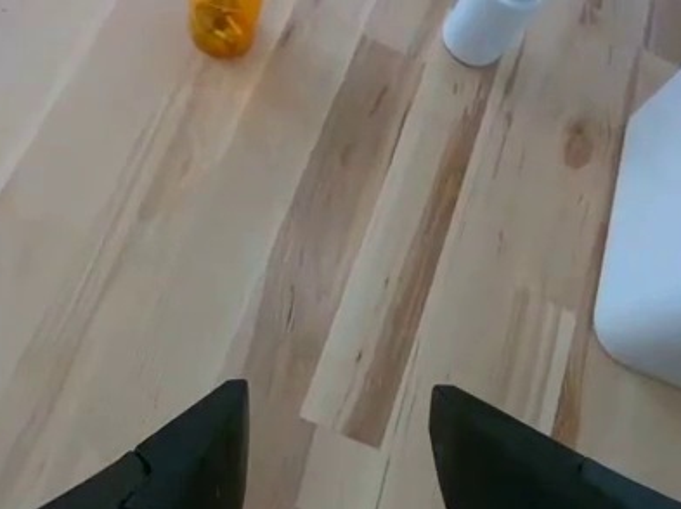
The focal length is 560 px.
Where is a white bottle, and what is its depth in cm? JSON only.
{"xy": [479, 32], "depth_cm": 32.9}
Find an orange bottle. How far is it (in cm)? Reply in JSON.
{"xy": [220, 40], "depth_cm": 30.9}
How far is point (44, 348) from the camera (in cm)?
26.4
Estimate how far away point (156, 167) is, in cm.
29.7
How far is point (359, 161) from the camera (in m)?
0.321
